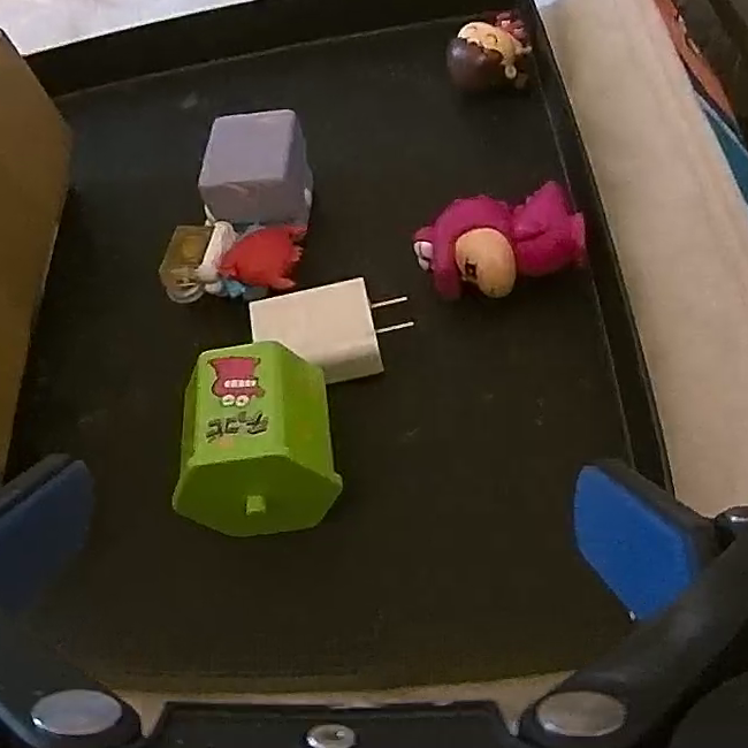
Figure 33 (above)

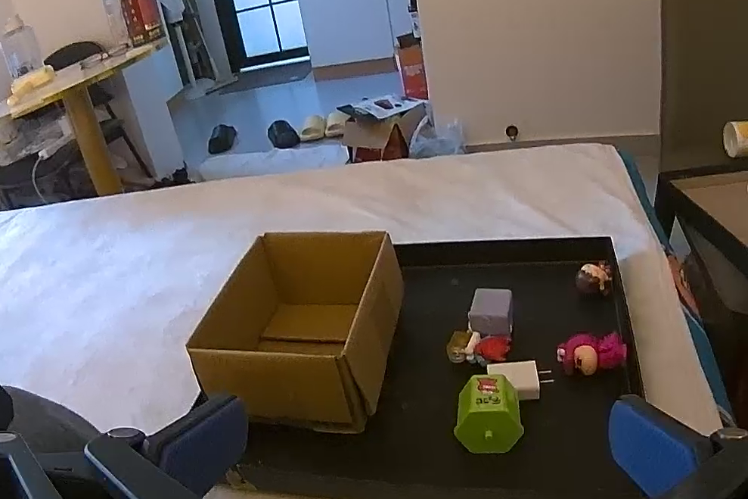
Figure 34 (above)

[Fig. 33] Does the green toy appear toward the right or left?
left
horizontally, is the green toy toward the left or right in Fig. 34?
right
